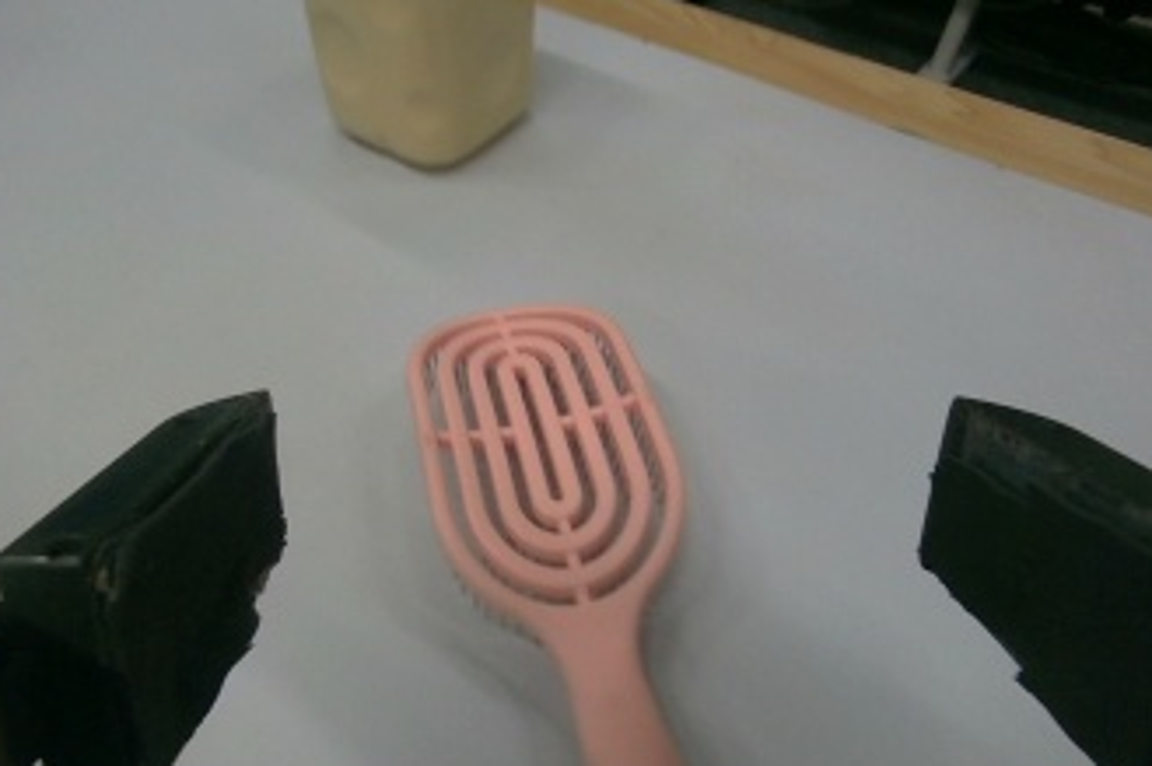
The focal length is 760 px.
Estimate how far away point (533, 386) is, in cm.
24.0
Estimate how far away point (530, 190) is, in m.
0.354
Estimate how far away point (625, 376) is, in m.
0.239
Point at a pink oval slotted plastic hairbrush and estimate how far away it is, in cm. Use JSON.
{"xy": [547, 452], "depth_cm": 22.9}
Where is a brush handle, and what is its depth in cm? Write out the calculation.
Location: (632, 753)
Edge pixels: (578, 736), (660, 715)
Span in pixels = √((660 - 578)² + (736 - 715)²) = 85 px
Real span ≈ 2.1 cm
Depth = focal length × real span / span in pixels = 760 × 2.1 / 85 = 18.8 cm
